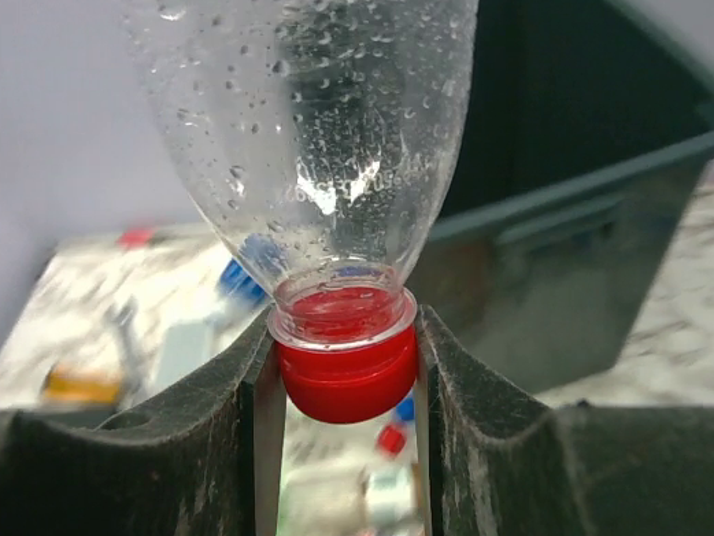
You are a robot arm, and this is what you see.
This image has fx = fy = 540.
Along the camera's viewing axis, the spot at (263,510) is 0.10 meters out.
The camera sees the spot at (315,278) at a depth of 0.11 meters.
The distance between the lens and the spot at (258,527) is 0.10 meters.
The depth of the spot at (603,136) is 0.46 meters.
